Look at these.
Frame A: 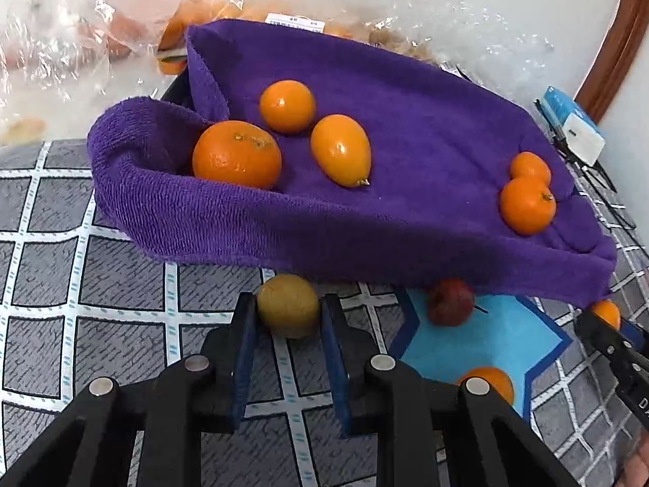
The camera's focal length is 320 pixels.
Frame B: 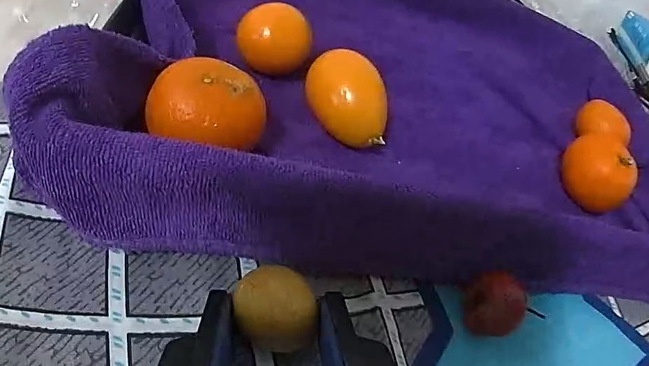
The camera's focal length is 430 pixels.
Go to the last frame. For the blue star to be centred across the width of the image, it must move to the left.
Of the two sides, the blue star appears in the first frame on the right.
